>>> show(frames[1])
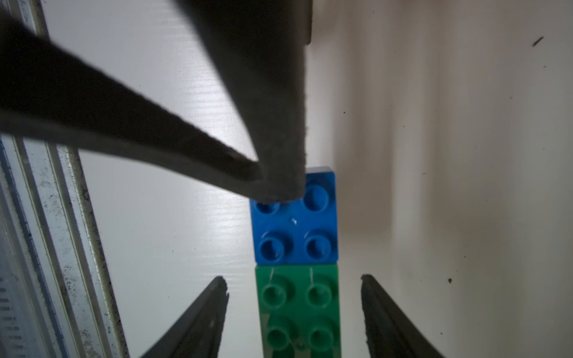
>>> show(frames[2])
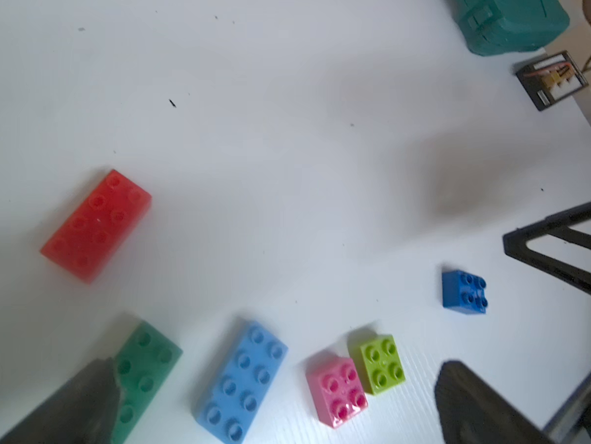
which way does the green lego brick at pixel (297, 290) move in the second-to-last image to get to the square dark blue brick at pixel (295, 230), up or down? Up.
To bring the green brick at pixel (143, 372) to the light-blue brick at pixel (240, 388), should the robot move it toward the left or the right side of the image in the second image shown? Right.
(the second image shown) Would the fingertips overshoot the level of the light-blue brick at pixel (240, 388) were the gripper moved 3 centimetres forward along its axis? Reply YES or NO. NO.
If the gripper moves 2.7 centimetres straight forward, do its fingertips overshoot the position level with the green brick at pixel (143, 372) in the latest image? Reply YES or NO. NO.
